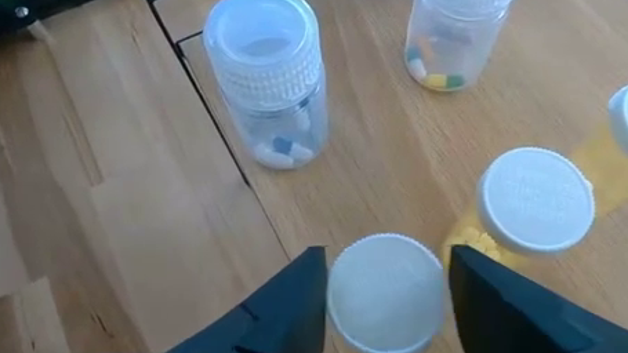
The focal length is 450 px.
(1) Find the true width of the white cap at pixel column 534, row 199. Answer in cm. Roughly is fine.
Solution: 3
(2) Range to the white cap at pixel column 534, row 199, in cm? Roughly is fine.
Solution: 10
